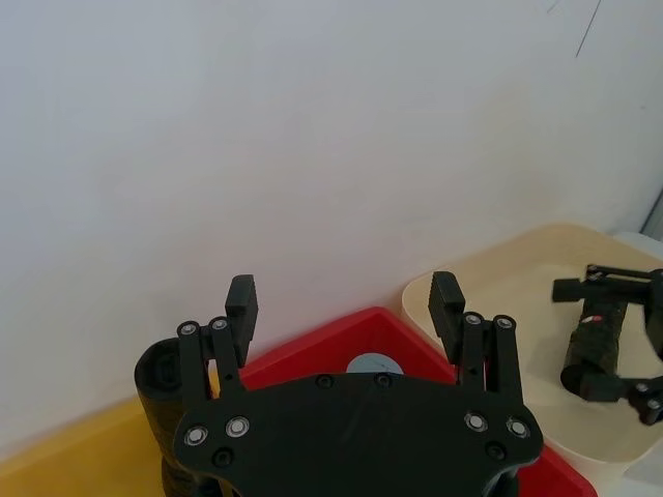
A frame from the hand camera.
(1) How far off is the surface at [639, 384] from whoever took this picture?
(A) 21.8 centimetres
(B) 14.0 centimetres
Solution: A
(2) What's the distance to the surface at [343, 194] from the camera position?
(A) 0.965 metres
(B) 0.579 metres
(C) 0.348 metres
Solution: C
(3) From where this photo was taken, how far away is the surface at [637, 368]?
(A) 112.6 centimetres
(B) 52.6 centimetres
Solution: B
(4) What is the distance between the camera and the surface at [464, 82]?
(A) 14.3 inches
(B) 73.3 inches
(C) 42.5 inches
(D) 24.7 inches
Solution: A
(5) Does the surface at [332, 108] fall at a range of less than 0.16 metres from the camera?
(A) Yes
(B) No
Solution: B
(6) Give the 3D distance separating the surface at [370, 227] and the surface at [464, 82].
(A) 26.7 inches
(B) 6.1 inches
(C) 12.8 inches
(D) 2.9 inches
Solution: B
